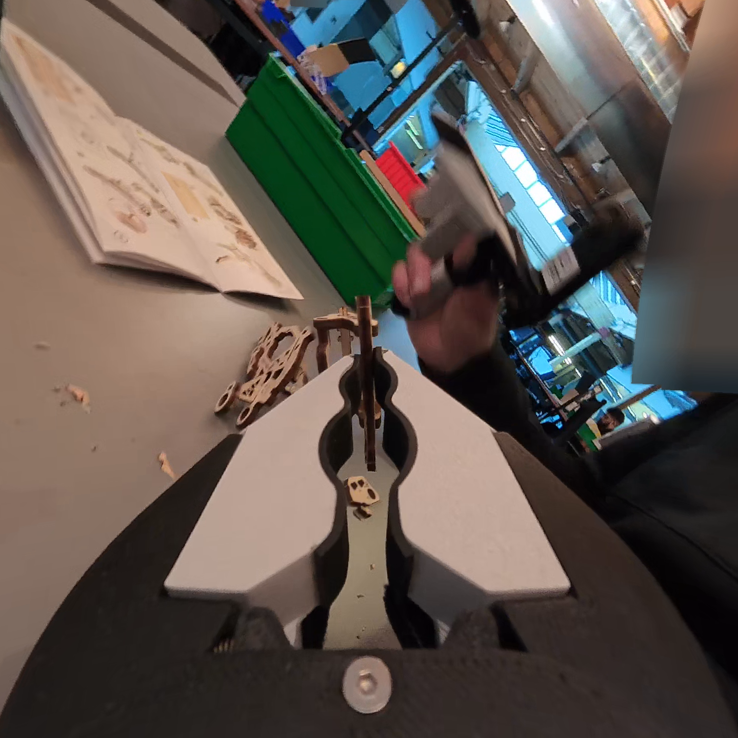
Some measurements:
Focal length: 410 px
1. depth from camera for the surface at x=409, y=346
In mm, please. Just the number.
625
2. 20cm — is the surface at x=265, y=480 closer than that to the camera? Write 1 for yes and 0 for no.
1
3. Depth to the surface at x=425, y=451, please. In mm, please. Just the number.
89
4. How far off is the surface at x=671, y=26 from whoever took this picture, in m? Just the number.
3.073
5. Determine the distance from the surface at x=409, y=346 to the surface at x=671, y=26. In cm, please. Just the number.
396.9
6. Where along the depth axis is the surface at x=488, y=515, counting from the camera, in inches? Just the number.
2.9
